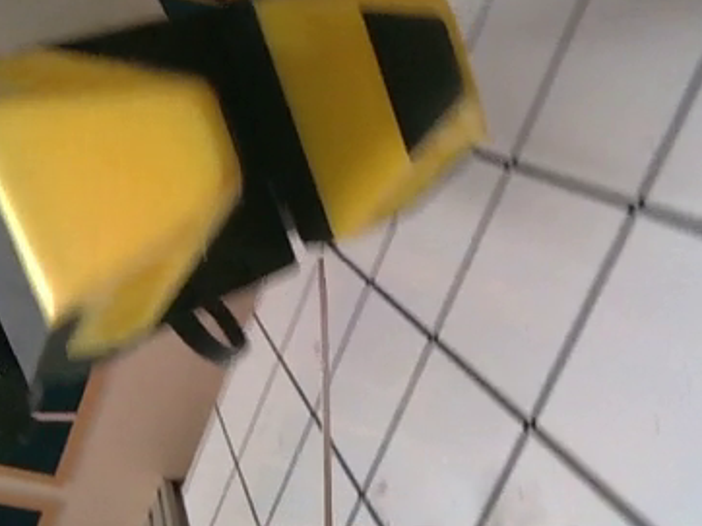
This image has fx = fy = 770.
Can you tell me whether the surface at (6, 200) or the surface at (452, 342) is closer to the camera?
the surface at (6, 200)
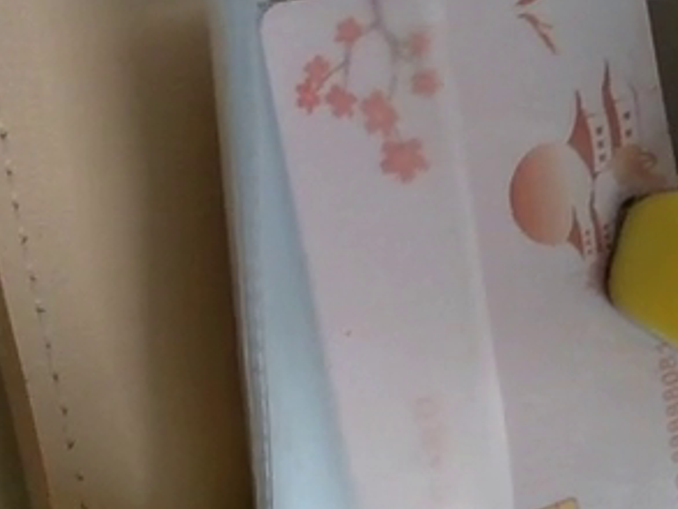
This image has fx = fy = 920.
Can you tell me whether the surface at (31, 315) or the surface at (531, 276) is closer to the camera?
the surface at (31, 315)
